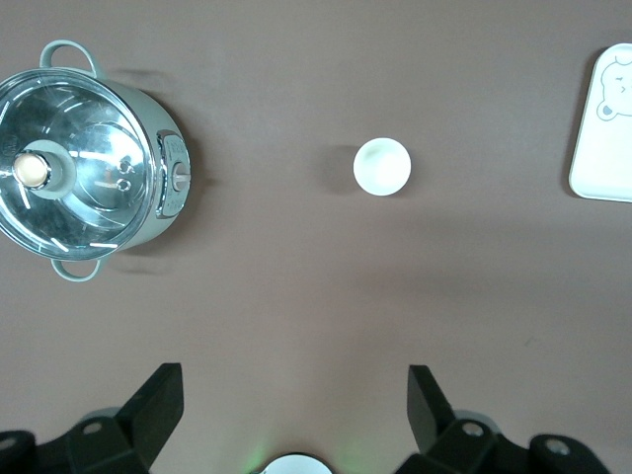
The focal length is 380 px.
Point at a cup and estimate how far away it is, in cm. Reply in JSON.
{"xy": [382, 166], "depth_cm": 52.9}
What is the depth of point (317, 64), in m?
0.573
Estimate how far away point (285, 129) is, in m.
0.594
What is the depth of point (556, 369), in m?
0.654
